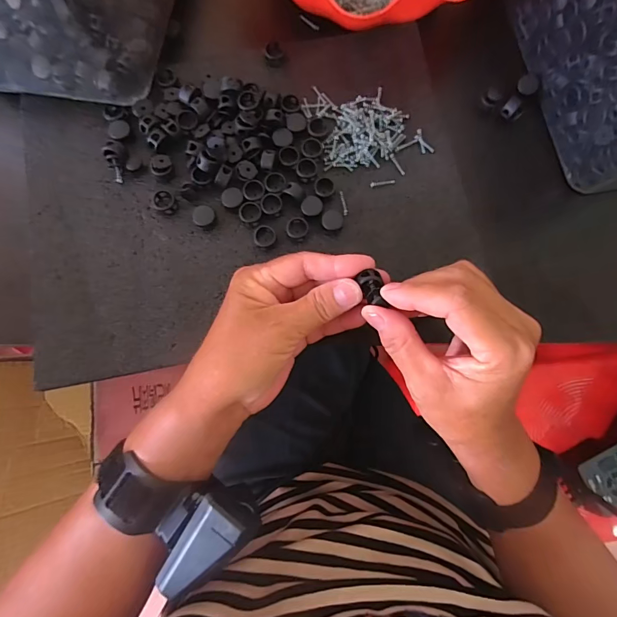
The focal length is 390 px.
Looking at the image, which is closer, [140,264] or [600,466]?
[140,264]

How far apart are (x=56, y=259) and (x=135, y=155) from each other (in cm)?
10.0

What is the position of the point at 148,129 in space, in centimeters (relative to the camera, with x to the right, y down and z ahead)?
(-12.4, -13.9, 29.9)

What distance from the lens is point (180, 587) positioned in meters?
0.220

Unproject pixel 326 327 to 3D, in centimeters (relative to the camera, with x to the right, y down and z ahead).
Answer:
(1.2, 1.3, 26.7)

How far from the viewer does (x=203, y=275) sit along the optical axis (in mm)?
294

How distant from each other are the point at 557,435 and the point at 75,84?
702 mm

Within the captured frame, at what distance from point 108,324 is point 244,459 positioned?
0.689 ft

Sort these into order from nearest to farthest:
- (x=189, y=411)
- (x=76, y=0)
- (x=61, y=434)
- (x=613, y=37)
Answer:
(x=189, y=411) < (x=613, y=37) < (x=76, y=0) < (x=61, y=434)

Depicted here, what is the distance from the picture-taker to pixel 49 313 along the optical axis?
27.5 centimetres

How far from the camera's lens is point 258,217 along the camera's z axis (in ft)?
0.973

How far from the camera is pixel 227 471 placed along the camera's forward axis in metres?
0.404

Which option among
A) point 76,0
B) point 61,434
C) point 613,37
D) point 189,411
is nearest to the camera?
point 189,411

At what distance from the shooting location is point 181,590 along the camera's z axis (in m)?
0.220

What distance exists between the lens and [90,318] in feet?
0.911

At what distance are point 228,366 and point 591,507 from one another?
57.9cm

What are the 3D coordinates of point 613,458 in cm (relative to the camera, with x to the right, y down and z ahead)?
(40.6, 19.9, 51.2)

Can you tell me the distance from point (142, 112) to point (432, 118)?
0.233 metres

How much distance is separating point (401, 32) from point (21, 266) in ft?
1.167

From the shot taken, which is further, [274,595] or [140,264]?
[140,264]

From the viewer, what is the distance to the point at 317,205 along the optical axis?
29.6cm

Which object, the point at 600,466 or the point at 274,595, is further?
the point at 600,466

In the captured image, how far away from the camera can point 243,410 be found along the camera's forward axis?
23.7 cm
